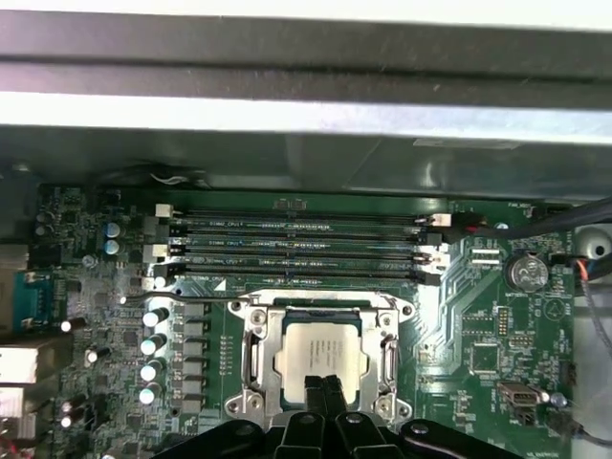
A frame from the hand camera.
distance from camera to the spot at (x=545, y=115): 2.6 inches.
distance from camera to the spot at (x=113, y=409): 8.1 inches.
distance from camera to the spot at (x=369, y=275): 8.2 inches.
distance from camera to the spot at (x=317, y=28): 2.4 inches.
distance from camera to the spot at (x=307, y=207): 8.2 inches.
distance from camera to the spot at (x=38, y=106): 2.5 inches.
